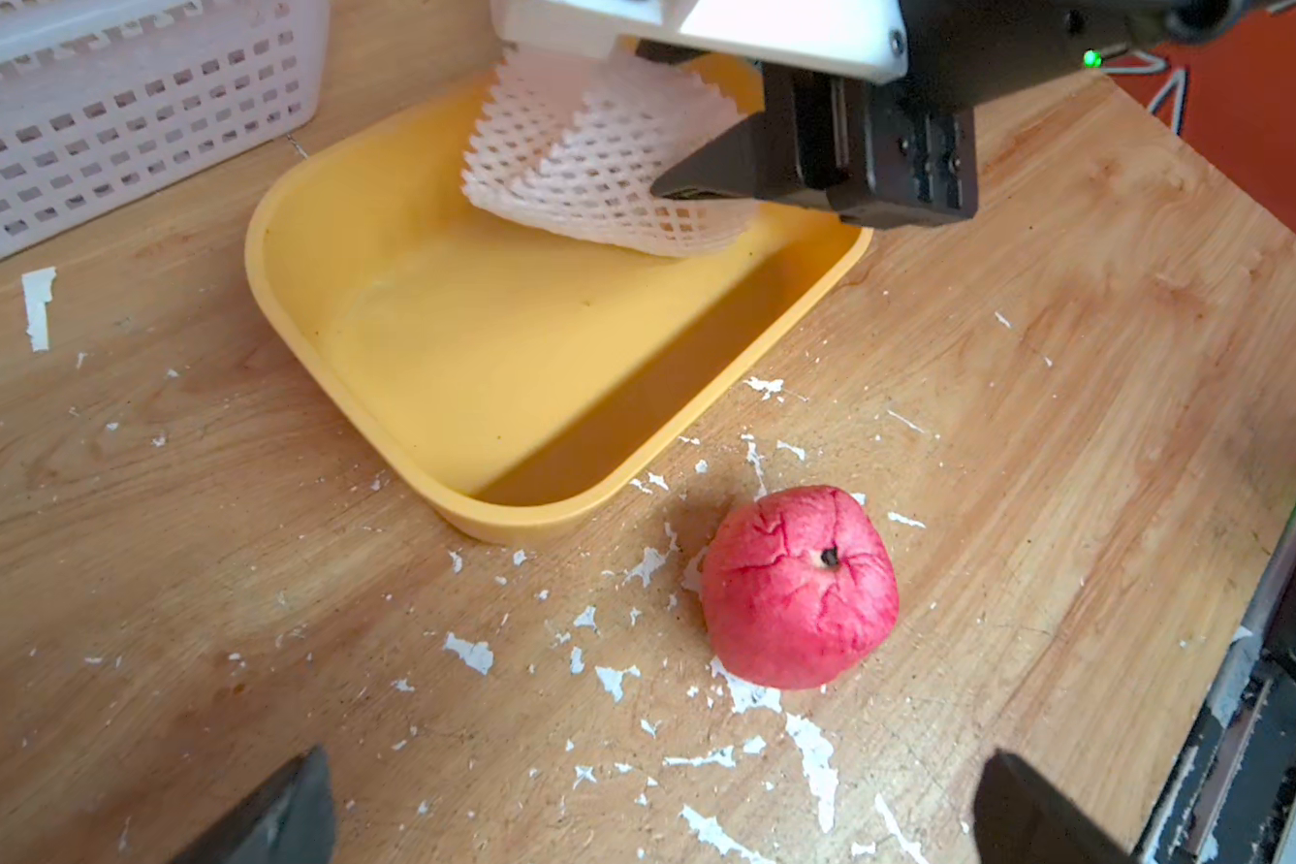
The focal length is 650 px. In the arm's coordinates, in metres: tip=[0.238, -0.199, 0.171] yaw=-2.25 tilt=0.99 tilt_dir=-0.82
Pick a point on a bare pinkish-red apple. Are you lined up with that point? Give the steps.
Bare pinkish-red apple: pixel (795, 571)
Spot straight below the gripper: (558, 795)
Offset right in the image ~ 0.068 m
Offset up in the image ~ 0.060 m
Image right, in the arm's axes = (cos(yaw), sin(yaw)) = (cos(-2.25), sin(-2.25)) = (-0.628, -0.778)
Image up, in the arm's axes = (-sin(yaw), cos(yaw)) = (0.778, -0.628)
Move = offset right * image right + offset up * image up = 0.068 * (-0.628, -0.778) + 0.060 * (0.778, -0.628) = (0.004, -0.091) m
Goal = tip + move = (0.238, -0.199) + (0.004, -0.091) = (0.242, -0.290) m
Distance to move = sqrt(0.004**2 + (-0.091)**2) = 0.091 m
Lined up (within 0.02 m)? 0.091 >= 0.02, so no
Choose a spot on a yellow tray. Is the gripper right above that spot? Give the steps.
Yellow tray: pixel (518, 357)
Spot straight below the gripper: (558, 795)
Offset right in the image ~ -0.030 m
Offset up in the image ~ 0.162 m
Image right, in the arm's axes = (cos(yaw), sin(yaw)) = (cos(-2.25), sin(-2.25)) = (-0.628, -0.778)
Image up, in the arm's axes = (-sin(yaw), cos(yaw)) = (0.778, -0.628)
Move = offset right * image right + offset up * image up = -0.030 * (-0.628, -0.778) + 0.162 * (0.778, -0.628) = (0.145, -0.078) m
Goal = tip + move = (0.238, -0.199) + (0.145, -0.078) = (0.383, -0.277) m
Distance to move = sqrt(0.145**2 + (-0.078)**2) = 0.165 m
Lined up (within 0.02 m)? 0.165 >= 0.02, so no
